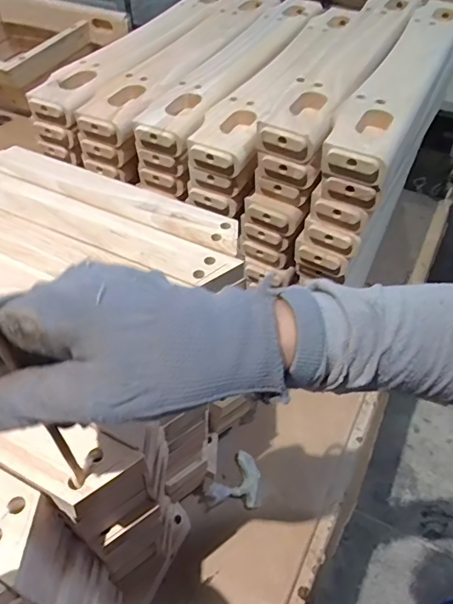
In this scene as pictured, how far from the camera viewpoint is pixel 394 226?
2.897 feet

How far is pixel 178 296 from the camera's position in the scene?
0.20 metres

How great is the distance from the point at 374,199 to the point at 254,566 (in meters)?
0.40

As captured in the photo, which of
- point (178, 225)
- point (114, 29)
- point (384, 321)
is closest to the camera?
point (384, 321)

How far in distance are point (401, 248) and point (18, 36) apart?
1.12 metres

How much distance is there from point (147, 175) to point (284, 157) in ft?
0.60

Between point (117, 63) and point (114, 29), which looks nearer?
point (117, 63)

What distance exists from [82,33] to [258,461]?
1.07m

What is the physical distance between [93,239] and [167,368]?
0.26m

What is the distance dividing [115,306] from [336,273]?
0.39 metres

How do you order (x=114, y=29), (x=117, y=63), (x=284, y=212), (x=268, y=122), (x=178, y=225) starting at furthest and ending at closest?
(x=114, y=29) → (x=117, y=63) → (x=284, y=212) → (x=268, y=122) → (x=178, y=225)

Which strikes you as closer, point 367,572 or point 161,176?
point 161,176

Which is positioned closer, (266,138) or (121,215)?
(121,215)

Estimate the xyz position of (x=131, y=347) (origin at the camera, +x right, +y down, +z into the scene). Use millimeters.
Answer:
(-36, 17, 181)

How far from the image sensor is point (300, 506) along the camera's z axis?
1.842 feet

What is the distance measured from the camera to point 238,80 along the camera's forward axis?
1.968ft

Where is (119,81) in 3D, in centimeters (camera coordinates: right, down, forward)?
(-13.5, -27.8, 60.3)

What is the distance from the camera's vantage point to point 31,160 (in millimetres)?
497

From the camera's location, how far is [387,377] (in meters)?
0.23

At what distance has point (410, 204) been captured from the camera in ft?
3.07

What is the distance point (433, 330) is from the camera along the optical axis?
8.78 inches

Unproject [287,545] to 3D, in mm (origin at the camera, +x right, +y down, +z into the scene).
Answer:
(67, 267, 522)

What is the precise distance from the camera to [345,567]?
1.21 m
